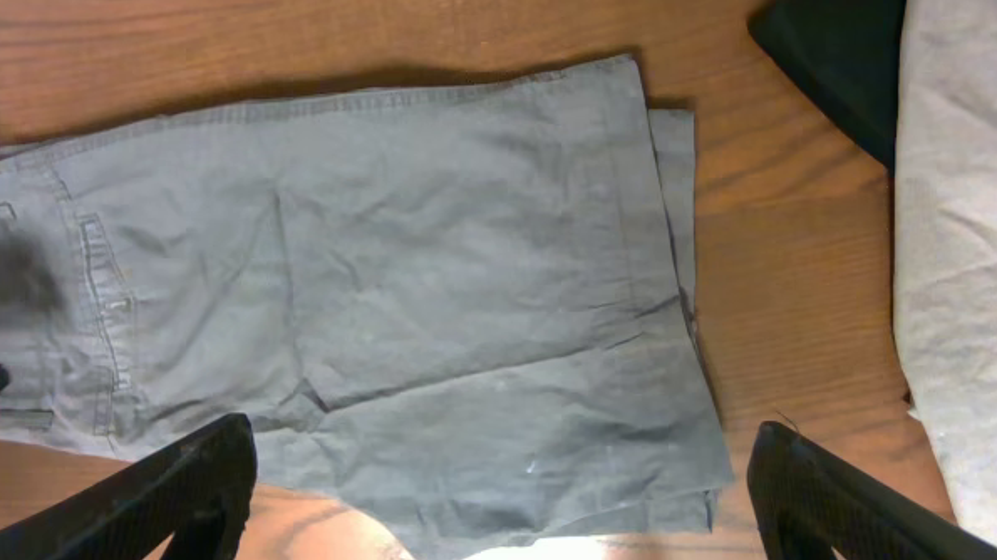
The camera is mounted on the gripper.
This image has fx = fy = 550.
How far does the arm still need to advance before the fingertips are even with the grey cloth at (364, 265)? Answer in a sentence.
In the gripper's forward direction, the gap from the tips to the grey cloth at (364, 265) measures 11.1 in.

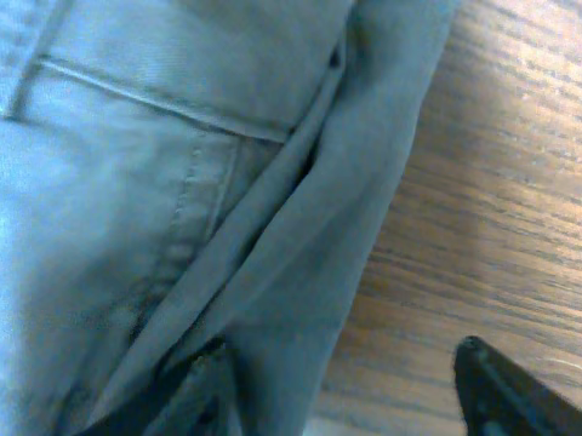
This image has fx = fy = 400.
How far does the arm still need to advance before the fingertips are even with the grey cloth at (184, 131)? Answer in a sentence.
In the gripper's forward direction, the gap from the tips to the grey cloth at (184, 131) measures 1.0 in.

